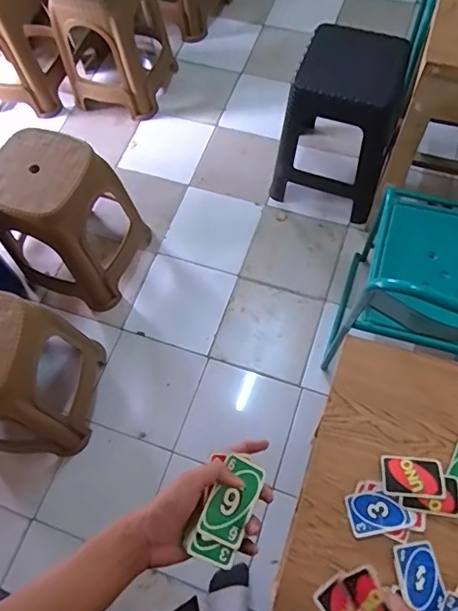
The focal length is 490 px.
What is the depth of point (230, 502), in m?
0.51
